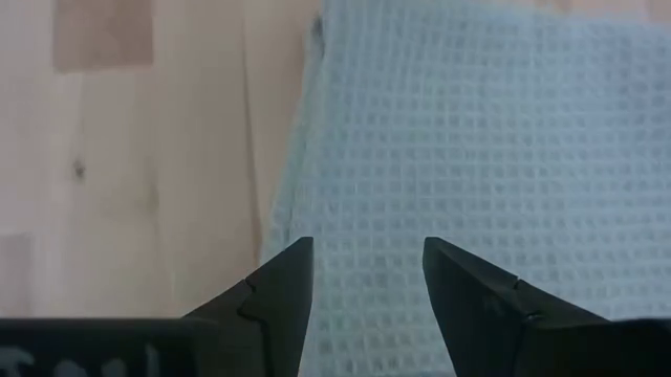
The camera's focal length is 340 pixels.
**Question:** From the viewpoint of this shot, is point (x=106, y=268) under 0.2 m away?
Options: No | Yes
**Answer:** Yes

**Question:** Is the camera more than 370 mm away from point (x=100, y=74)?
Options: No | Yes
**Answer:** No

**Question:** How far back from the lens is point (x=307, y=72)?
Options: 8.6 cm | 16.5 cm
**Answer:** 16.5 cm

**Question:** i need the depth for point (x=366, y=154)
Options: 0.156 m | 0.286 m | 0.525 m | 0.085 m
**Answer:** 0.156 m

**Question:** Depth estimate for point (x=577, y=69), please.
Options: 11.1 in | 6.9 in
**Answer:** 6.9 in

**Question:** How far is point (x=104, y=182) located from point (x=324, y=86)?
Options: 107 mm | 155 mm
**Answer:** 107 mm

